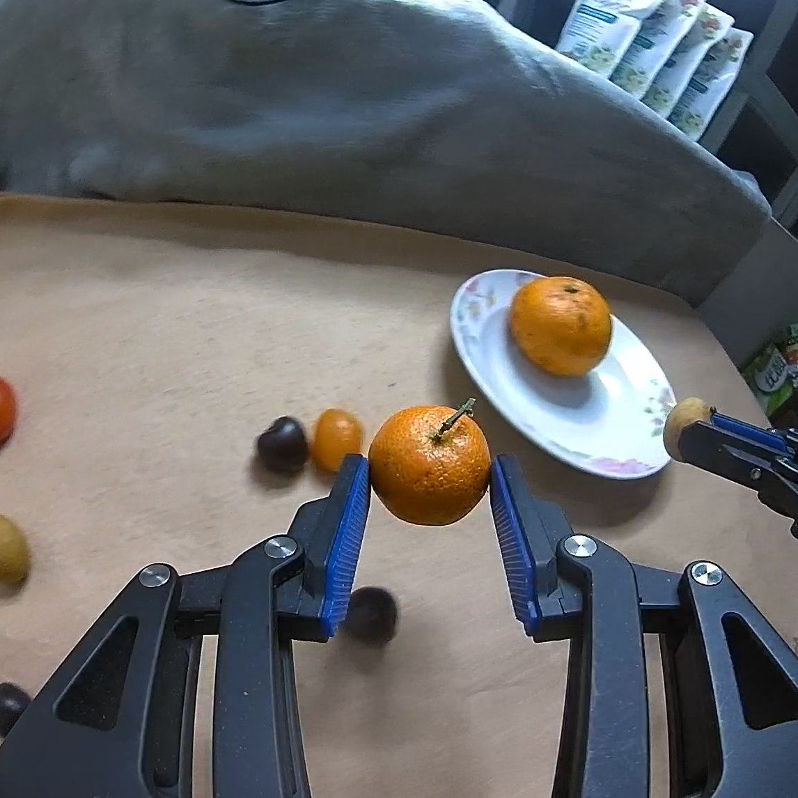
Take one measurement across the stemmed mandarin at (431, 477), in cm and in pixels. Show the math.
Actual size ≈ 3.5 cm
Opposite edges: (422, 406), (438, 525)
Size in the image = sqrt((438 - 422)^2 + (525 - 406)^2) = 120 px
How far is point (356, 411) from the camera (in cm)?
21.8
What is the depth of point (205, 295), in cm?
22.8
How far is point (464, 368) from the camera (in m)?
0.268
